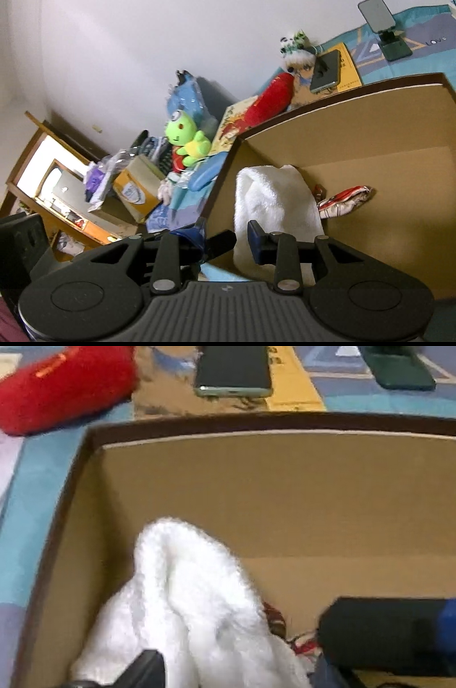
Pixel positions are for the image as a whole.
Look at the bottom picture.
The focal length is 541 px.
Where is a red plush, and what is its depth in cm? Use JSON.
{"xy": [64, 383], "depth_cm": 45.6}
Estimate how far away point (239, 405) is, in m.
0.484
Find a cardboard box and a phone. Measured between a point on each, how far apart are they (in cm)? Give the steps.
Cardboard box: pixel (311, 485), depth ≈ 33.1 cm
Phone: pixel (234, 357), depth ≈ 54.0 cm
Offset across the image ≈ 16.0 cm
Depth offset = 54.0 - 33.1 = 20.9 cm
Distance = sqrt(offset across the image^2 + depth offset^2) = sqrt(16.0^2 + 20.9^2) = 26.3 cm
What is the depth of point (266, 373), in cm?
51.8
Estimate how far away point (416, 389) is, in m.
0.550
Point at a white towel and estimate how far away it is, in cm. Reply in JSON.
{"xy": [194, 629], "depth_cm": 21.9}
